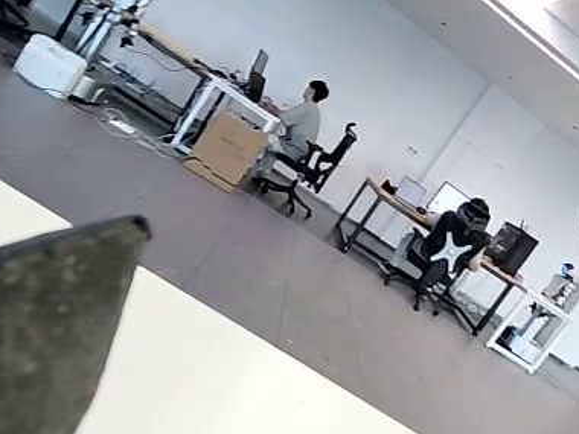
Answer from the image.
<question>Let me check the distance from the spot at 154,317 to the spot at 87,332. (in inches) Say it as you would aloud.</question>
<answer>seventeen inches</answer>
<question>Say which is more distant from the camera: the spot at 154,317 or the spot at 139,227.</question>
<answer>the spot at 154,317</answer>
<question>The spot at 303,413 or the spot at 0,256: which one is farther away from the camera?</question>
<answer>the spot at 303,413</answer>
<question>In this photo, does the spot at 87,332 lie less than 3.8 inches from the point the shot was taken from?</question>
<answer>yep</answer>
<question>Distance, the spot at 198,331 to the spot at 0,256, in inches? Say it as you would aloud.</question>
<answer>eighteen inches</answer>
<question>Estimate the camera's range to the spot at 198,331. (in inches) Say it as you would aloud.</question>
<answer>nineteen inches</answer>
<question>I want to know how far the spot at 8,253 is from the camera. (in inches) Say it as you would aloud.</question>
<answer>two inches</answer>
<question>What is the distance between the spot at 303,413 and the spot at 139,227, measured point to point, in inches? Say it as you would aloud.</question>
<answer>seventeen inches</answer>
